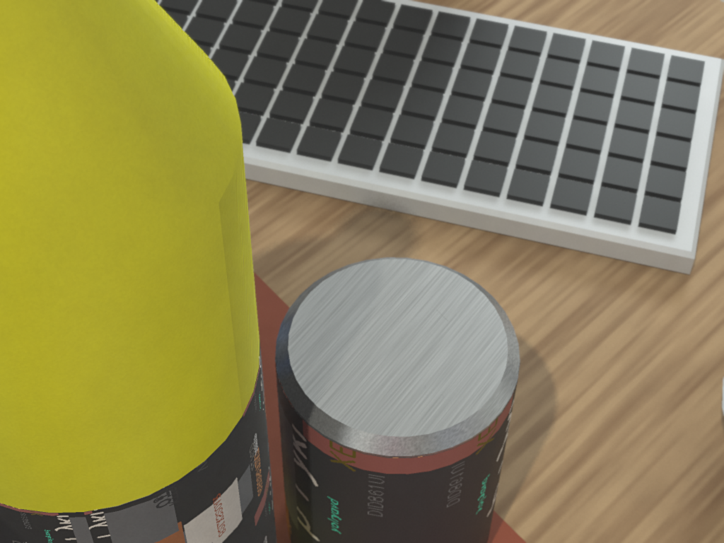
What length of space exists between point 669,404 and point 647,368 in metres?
0.018

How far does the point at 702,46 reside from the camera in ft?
2.101

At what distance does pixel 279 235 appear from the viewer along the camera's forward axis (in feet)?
1.830

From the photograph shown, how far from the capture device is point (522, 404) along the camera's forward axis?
0.504 metres

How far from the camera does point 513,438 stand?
494 millimetres

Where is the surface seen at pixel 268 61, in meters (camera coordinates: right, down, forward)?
(-0.044, -0.099, 0.604)

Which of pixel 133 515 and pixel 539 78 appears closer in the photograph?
pixel 133 515

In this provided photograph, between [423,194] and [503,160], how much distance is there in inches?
1.56

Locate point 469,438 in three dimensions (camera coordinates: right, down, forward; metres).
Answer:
(0.031, 0.048, 0.368)

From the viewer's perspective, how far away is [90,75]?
22.9 centimetres

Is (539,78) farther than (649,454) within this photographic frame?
Yes

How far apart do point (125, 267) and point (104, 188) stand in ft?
0.053

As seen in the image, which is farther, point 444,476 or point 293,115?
point 293,115

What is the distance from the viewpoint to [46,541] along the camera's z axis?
0.309 metres

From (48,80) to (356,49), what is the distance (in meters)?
0.396

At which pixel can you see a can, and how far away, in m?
[394, 404], 0.371 m

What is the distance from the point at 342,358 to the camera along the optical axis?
0.381 meters

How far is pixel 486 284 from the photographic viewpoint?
0.542m
